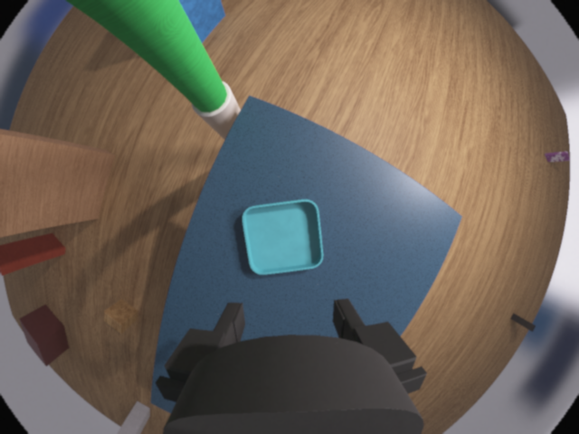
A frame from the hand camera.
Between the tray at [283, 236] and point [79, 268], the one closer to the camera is the tray at [283, 236].
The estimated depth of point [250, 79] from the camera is 103.2 centimeters.
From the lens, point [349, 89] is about 105.7 centimeters away.
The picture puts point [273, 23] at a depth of 98.6 centimeters.
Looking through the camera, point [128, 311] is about 108.0 centimeters away.
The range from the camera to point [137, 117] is 102.3 centimeters.
